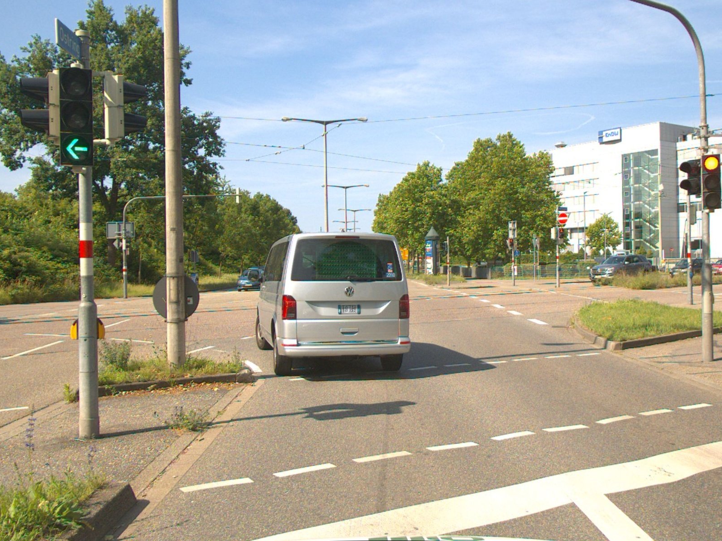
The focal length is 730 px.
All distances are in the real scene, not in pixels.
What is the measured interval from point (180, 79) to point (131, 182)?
148 feet

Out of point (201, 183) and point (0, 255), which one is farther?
point (201, 183)

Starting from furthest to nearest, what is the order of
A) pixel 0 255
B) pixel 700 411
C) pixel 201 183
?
pixel 201 183
pixel 0 255
pixel 700 411

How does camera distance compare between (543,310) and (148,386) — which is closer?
(148,386)

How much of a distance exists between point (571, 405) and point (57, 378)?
7262 mm

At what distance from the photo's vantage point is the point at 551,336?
15.4 meters

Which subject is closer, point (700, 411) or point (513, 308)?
point (700, 411)

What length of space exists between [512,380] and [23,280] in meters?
31.9

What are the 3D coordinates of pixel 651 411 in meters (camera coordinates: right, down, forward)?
(3.11, 1.45, 7.71)

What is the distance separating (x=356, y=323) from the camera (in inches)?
375

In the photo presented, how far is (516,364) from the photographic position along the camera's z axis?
37.6 ft

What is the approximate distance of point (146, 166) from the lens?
54560mm

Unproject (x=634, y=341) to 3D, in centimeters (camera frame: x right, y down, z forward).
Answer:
(507, 126, 1332)

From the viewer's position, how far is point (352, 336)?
951 cm

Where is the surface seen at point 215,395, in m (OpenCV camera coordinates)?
(-1.76, 1.44, 8.87)

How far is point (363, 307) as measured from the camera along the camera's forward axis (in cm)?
971

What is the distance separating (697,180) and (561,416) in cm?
585

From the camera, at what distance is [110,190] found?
61566 millimetres

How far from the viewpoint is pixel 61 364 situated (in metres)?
12.4

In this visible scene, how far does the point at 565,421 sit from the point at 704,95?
661 centimetres

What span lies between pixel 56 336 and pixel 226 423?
11918 millimetres

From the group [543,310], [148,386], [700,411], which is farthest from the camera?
[543,310]

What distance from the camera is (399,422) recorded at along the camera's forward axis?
7.24 meters
